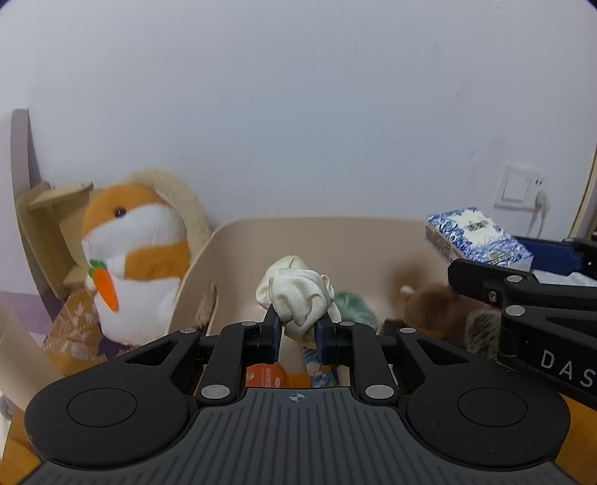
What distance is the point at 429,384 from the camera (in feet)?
0.194

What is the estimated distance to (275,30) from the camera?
25.7 centimetres

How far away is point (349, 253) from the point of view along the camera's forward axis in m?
0.303

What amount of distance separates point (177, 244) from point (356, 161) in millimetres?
253

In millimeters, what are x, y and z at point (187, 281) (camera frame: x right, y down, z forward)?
(-83, 28, 196)

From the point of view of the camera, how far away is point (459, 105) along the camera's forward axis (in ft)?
1.051

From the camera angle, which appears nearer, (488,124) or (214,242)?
(214,242)

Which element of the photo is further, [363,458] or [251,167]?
[251,167]

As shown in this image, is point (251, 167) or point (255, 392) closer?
point (255, 392)

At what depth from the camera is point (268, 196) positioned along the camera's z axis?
0.376 metres

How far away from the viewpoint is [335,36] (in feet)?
0.874

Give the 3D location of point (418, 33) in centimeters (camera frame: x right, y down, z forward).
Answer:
(15.8, -27.8, 26.2)

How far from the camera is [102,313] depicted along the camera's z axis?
0.731 ft

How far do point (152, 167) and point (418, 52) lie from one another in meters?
0.392

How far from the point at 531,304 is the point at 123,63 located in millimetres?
435

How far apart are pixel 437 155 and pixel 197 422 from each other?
424 mm

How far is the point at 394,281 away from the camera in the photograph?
322mm

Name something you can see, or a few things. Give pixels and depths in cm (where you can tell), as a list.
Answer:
- carrot (106, 288): 20.9 cm
- orange packet (265, 375): 20.6 cm
- crumpled cream cloth (298, 298): 12.8 cm
- brown furry toy (436, 306): 21.9 cm
- beige bin (324, 238): 29.3 cm
- wooden stand (41, 224)
